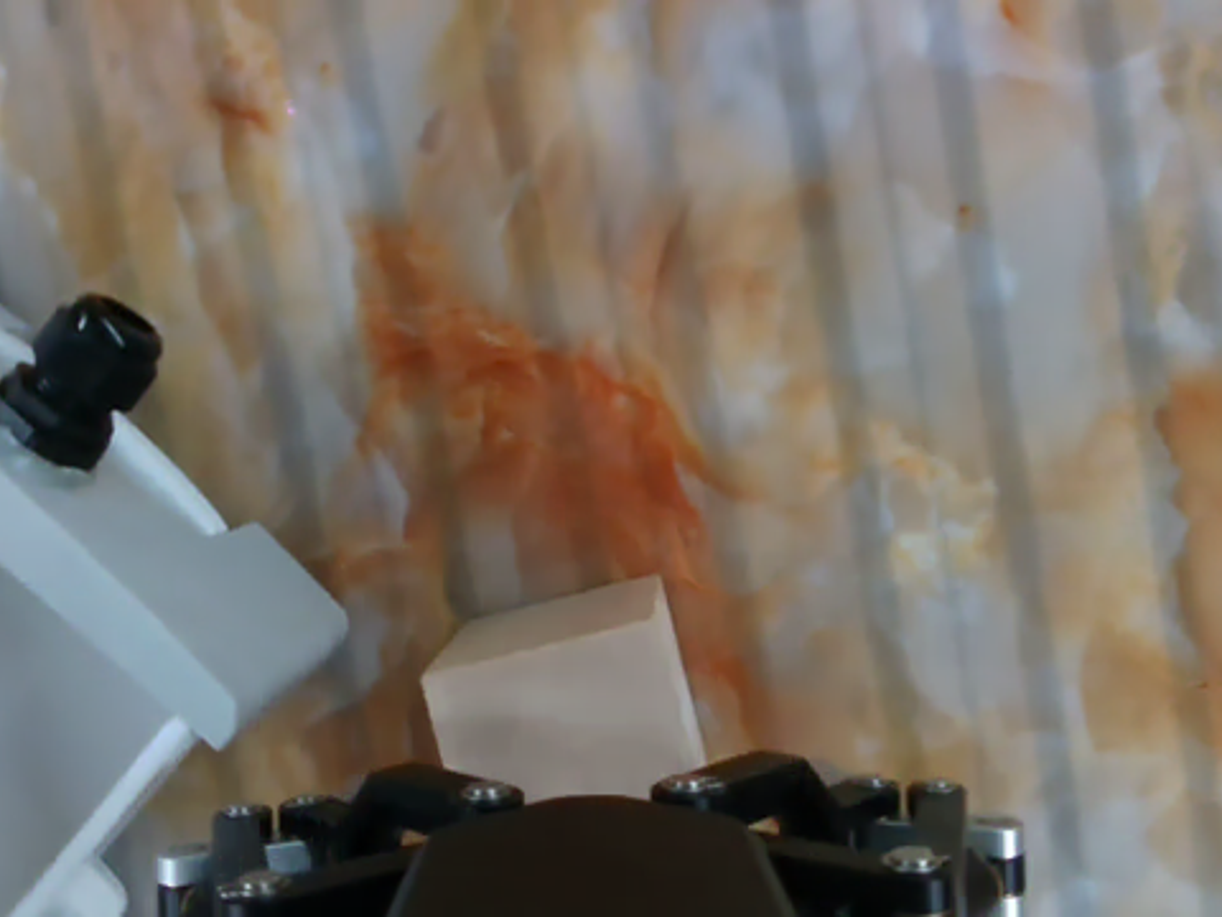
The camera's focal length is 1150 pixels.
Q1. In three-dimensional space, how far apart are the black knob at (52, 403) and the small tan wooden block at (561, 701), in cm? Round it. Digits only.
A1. 13

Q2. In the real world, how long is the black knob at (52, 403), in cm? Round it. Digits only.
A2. 4

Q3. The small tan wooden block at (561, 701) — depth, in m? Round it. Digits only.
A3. 0.27

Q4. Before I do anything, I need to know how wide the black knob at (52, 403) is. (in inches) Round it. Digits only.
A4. 1

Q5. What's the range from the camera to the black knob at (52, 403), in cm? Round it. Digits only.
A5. 26

